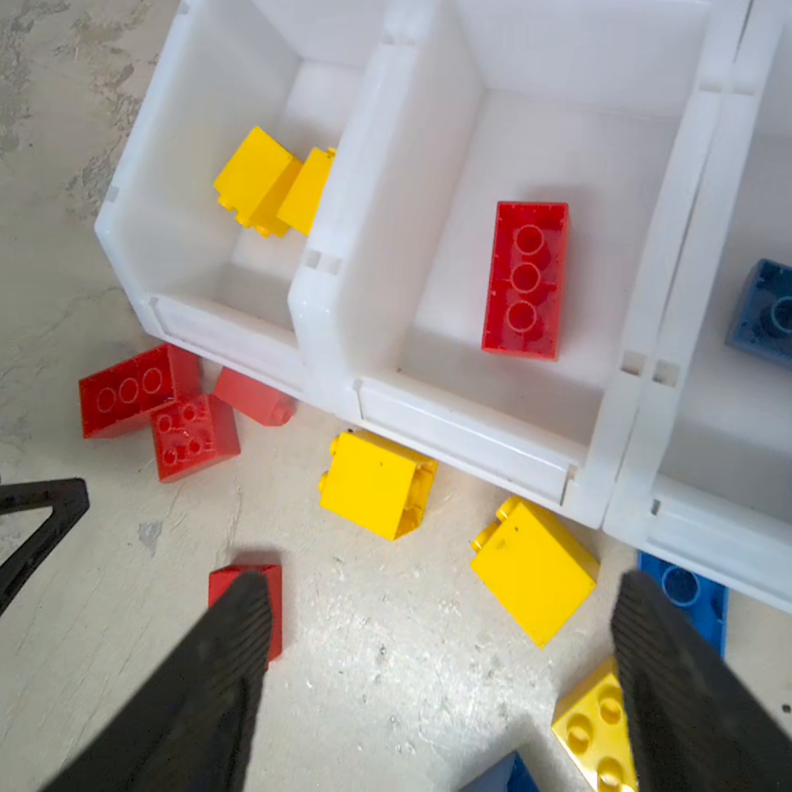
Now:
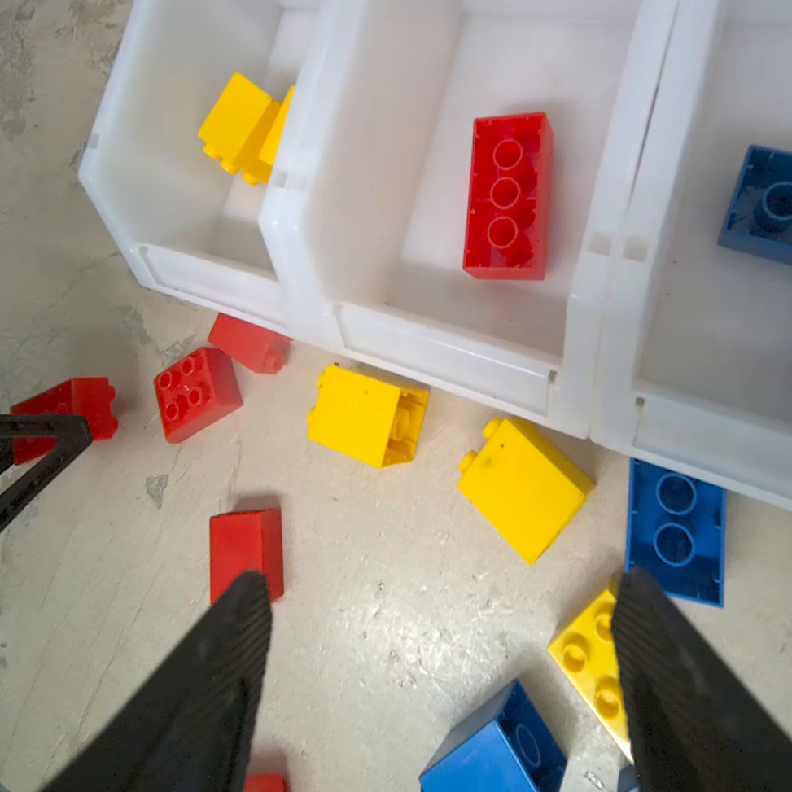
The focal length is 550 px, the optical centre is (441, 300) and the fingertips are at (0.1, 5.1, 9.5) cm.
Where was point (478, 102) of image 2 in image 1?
[499, 179]
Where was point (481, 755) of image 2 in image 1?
out of view
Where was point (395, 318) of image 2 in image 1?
[414, 396]
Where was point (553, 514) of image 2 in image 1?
[565, 601]
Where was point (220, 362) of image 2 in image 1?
[221, 410]
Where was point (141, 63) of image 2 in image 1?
[165, 117]
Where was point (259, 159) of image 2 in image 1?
[276, 217]
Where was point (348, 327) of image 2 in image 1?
[366, 400]
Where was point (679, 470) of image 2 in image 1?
[686, 567]
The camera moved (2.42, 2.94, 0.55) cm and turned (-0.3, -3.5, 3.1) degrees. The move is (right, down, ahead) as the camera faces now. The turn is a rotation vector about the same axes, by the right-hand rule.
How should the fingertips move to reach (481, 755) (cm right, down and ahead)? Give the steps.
Match in image 1: out of view, so can't triangulate
Depth by eye ≈ 19.6 cm
Right of the camera ≈ 1.4 cm
Down from the camera ≈ 15.2 cm
Offset = (right, down, depth) − fingertips = (1.4, 15.2, 19.6) − (0.1, 5.1, 9.5) = (1.3, 10.1, 10.1) cm
Is that point where the fingertips would close? no
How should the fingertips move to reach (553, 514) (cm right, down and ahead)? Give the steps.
Match in image 1: (565, 601)
Lens distortion: small, but non-square pixels can throw off triangulation
Depth by eye ≈ 19.9 cm
Right of the camera ≈ 4.1 cm
Down from the camera ≈ 7.3 cm
Offset = (right, down, depth) − fingertips = (4.1, 7.3, 19.9) − (0.1, 5.1, 9.5) = (4.0, 2.2, 10.4) cm
Is that point where the fingertips would close? no
